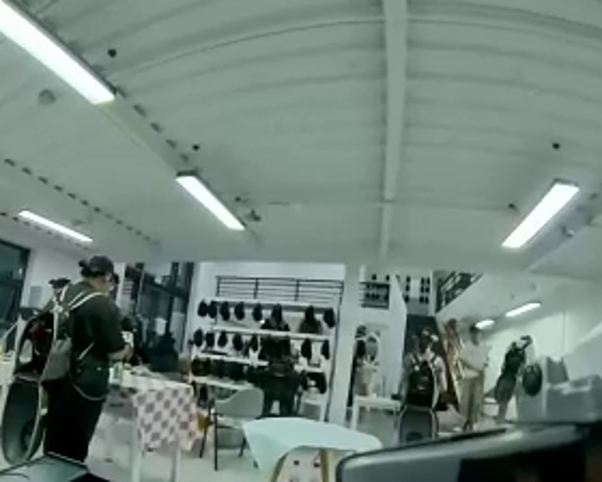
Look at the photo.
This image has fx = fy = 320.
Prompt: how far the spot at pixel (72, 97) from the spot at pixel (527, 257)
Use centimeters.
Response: 525.8

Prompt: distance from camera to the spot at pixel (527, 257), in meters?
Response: 4.116

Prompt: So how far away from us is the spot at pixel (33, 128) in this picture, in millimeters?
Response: 2504

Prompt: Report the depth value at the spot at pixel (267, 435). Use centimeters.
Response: 122.8

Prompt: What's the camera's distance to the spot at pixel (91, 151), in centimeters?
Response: 295.6

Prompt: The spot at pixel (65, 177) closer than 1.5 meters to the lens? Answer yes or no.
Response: no

